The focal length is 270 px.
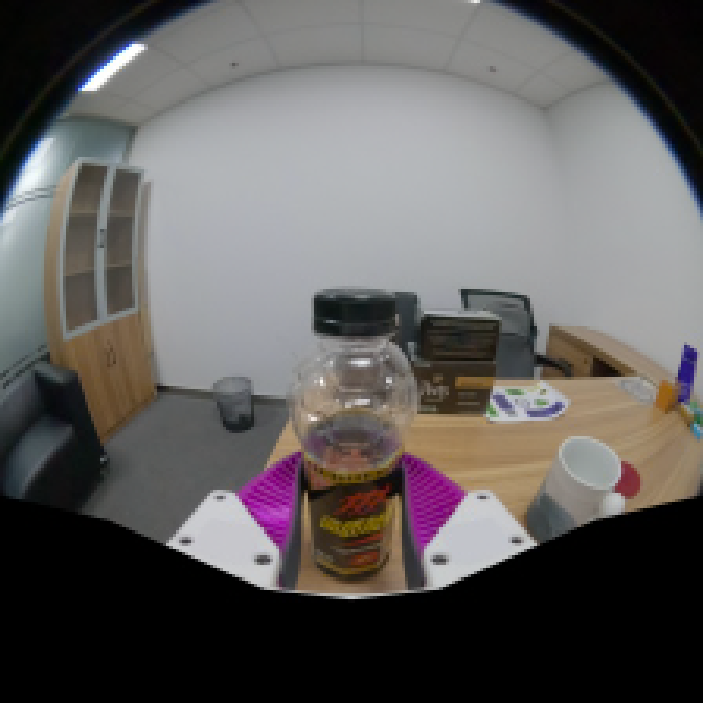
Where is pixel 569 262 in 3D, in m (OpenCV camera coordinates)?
(1.603, -0.651, 1.459)

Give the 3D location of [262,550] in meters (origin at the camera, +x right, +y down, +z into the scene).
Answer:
(-0.027, 0.060, 0.062)

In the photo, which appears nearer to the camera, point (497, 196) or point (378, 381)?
point (378, 381)

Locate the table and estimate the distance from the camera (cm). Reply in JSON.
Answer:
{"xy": [503, 447], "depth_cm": 34.4}

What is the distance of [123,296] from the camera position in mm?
1419

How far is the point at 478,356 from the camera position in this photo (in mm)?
406

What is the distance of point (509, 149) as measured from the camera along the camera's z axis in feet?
4.085

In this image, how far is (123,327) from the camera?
4.748ft

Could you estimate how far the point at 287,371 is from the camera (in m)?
1.818

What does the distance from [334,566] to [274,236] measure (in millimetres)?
1711

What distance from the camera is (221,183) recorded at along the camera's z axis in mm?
1428

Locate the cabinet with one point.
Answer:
(105, 284)

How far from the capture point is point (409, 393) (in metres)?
0.109

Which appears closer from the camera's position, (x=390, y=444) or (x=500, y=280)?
(x=390, y=444)

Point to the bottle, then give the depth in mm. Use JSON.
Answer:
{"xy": [356, 450], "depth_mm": 99}

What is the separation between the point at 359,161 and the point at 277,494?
1761mm

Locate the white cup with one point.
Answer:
[579,481]

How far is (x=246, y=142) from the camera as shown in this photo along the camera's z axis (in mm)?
1331

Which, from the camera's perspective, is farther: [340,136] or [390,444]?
[340,136]

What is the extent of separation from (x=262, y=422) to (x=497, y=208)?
2.092 meters

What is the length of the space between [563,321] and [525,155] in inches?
50.17
